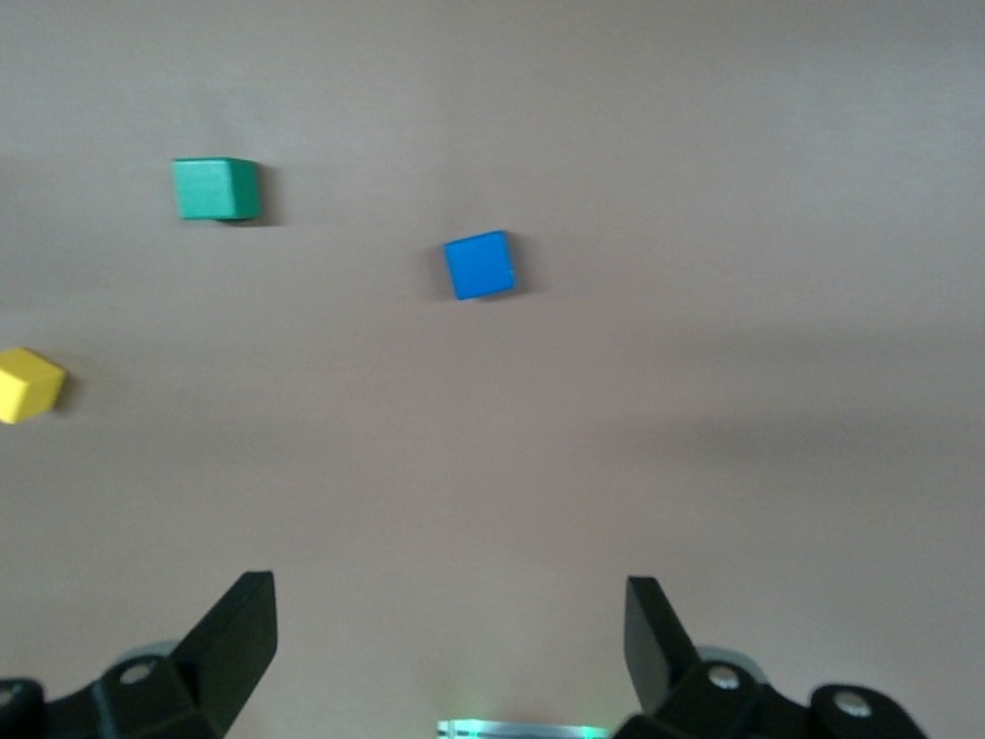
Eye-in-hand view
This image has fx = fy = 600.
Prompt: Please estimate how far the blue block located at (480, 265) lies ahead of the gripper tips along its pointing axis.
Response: approximately 13.9 in

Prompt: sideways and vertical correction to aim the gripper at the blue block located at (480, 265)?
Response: 0.0 in right; 4.3 in up

